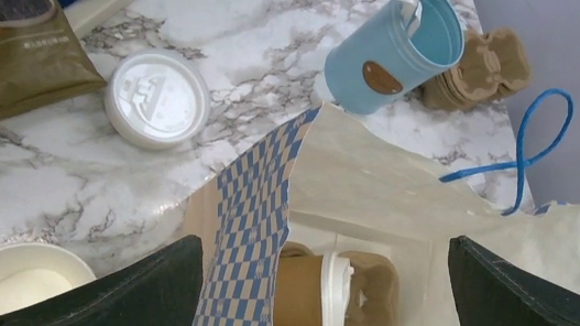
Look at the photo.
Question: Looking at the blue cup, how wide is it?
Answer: 9.7 cm

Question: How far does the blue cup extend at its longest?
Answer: 18.5 cm

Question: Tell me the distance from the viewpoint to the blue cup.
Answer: 51.0 cm

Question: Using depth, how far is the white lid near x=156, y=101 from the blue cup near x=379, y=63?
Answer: 25.1 cm

